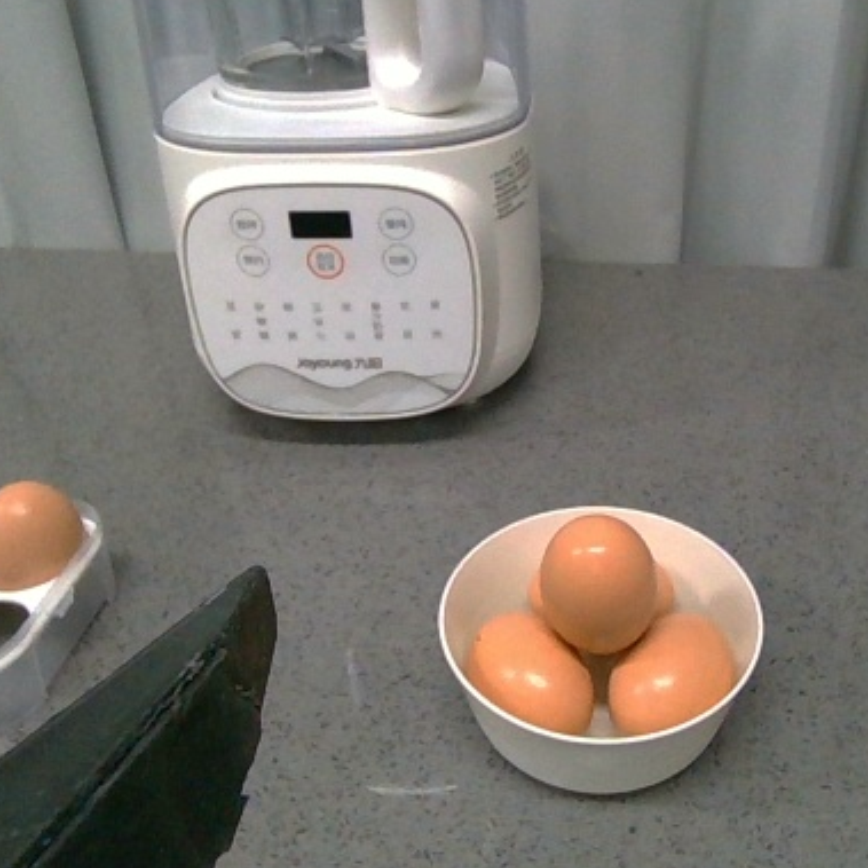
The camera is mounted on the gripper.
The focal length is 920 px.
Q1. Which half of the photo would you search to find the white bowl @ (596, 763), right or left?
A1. right

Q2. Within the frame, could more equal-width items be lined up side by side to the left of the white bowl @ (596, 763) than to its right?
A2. yes

